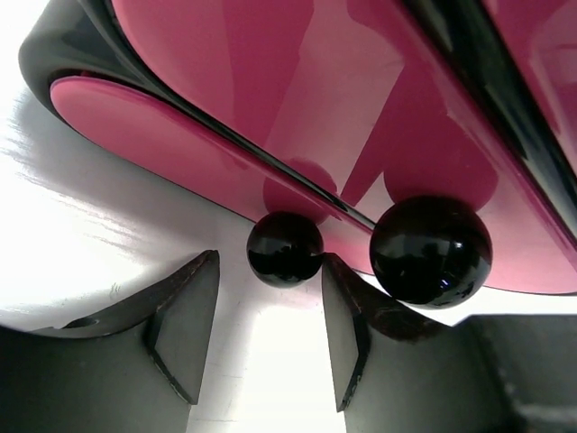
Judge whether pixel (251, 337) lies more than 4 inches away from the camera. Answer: Yes.
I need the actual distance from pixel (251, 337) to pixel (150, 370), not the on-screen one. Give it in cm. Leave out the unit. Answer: 10.1
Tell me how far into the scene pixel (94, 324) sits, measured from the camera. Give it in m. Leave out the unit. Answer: 0.073
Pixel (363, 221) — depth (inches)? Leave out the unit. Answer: 5.1
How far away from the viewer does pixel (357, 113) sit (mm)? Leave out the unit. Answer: 76
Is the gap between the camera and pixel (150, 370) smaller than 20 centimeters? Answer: Yes.
